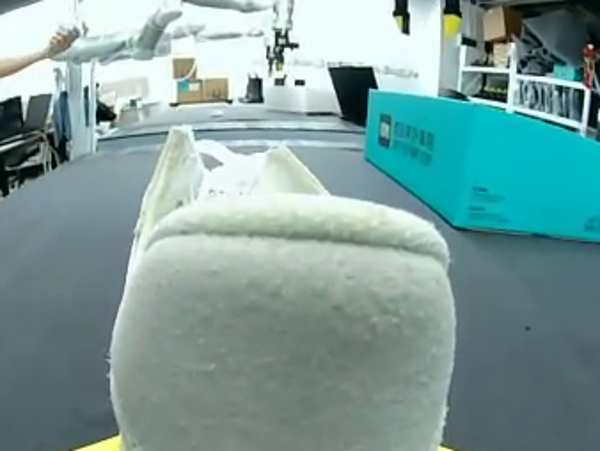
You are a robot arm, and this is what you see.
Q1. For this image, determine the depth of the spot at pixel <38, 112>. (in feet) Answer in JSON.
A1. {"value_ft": 6.0}

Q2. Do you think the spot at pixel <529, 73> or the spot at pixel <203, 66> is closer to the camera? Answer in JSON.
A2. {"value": "spot at pixel <529, 73>"}

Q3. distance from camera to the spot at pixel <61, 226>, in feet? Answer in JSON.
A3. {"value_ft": 1.2}

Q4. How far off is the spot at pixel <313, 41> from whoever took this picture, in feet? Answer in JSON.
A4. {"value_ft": 13.2}

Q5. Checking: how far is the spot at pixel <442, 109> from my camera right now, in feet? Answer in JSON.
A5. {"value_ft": 1.4}

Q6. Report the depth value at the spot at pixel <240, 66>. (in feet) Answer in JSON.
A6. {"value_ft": 13.0}

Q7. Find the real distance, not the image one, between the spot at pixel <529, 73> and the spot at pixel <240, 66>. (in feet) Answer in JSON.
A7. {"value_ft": 10.1}

